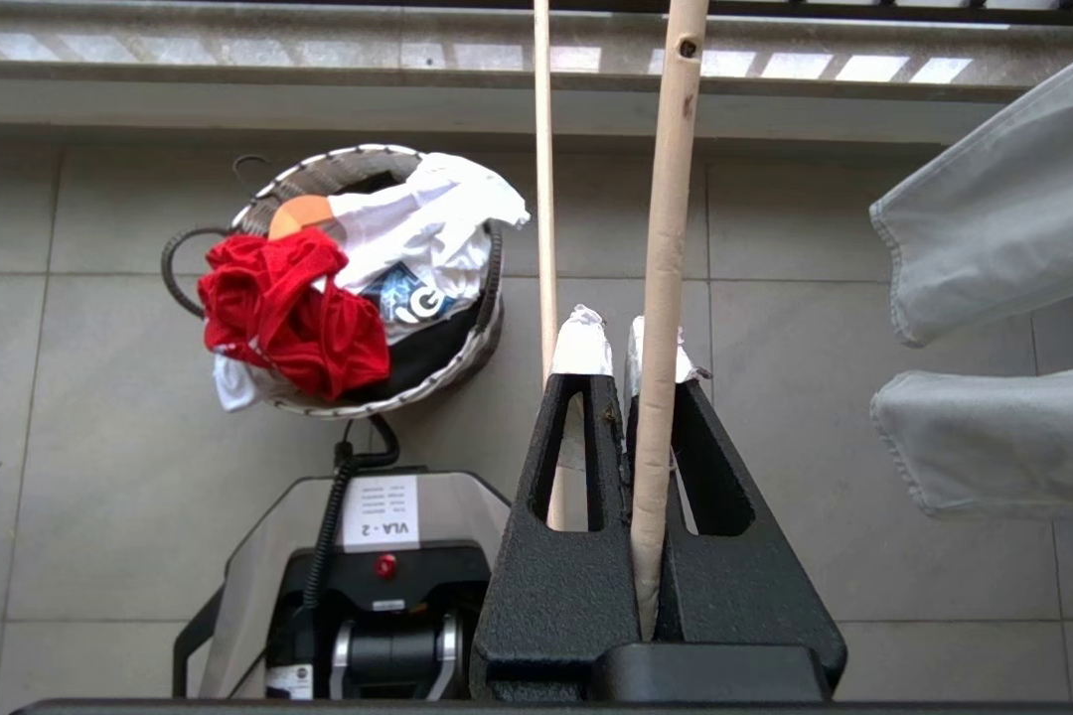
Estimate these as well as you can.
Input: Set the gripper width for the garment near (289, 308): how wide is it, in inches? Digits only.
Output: 7.4
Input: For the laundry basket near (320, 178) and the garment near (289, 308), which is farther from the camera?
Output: laundry basket
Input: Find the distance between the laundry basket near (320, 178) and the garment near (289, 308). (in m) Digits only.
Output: 0.236
